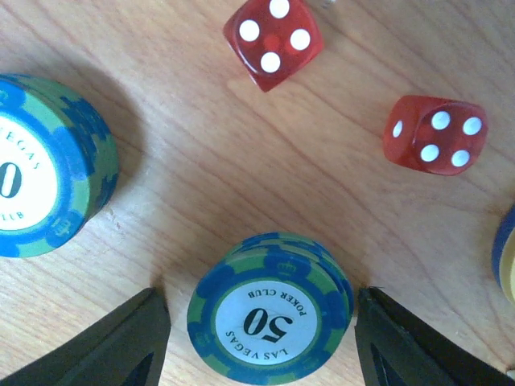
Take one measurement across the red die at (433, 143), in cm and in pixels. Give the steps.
True span ≈ 1.5 cm
Opposite edges: (429, 172), (441, 98)
Span in the image = √((441 - 429)² + (172 - 98)²) = 75 px
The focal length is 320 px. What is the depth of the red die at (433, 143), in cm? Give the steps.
Distance = focal length · true span / span in the image = 320 · 1.5 / 75 = 6.4 cm
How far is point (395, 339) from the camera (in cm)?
6.7
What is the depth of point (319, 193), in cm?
8.6
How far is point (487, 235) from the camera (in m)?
0.09
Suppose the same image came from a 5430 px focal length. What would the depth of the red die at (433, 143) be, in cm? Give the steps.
Distance = focal length · true span / span in the image = 5430 · 1.5 / 75 = 108.6 cm
